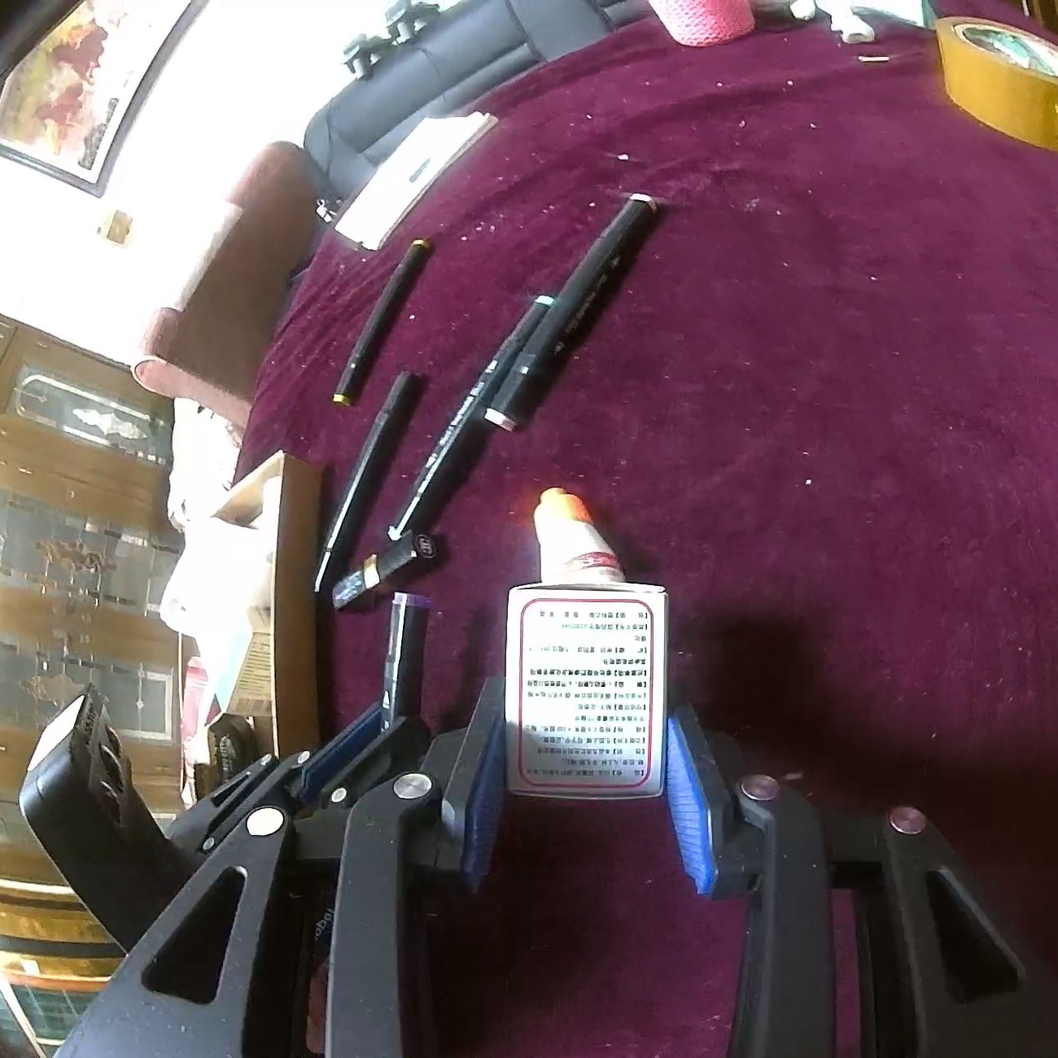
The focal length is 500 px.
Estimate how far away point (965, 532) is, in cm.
12.5
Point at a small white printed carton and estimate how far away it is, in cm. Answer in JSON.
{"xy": [585, 692], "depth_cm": 9.4}
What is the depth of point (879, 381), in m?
0.148
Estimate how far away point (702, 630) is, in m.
0.167
